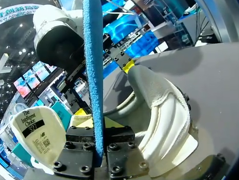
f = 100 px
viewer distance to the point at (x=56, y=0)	2604 mm.
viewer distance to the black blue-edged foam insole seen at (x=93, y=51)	54 mm.
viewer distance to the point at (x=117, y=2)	2056 mm.
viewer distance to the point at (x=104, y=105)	412 mm.
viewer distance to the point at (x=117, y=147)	67 mm.
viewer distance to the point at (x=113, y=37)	2226 mm.
